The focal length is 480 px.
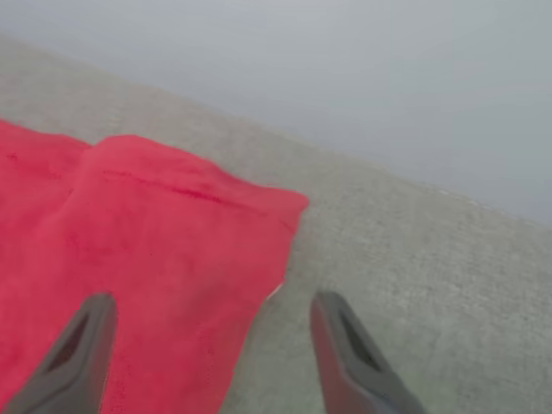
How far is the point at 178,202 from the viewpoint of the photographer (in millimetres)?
235

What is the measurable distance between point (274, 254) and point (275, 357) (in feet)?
0.160

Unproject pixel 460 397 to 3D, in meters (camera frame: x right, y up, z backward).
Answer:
(0.070, -0.074, -0.197)

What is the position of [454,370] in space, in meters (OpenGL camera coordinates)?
(0.070, -0.065, -0.201)

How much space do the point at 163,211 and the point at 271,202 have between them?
5.4cm

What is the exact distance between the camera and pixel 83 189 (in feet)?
0.744

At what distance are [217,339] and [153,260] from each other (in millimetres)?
46

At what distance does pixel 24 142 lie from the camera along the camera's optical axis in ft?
0.795

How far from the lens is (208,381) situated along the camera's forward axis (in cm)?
18.7

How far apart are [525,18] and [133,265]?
0.816 ft

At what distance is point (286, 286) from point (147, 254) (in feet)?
0.211

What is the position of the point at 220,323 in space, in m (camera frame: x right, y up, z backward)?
(-0.023, -0.049, -0.202)

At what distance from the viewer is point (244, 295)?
0.212 meters

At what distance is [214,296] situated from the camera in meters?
0.209

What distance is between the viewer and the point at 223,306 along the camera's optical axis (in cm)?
20.7

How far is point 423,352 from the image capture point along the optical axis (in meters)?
0.203

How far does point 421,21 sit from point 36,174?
238 mm

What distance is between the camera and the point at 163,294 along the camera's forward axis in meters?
0.205
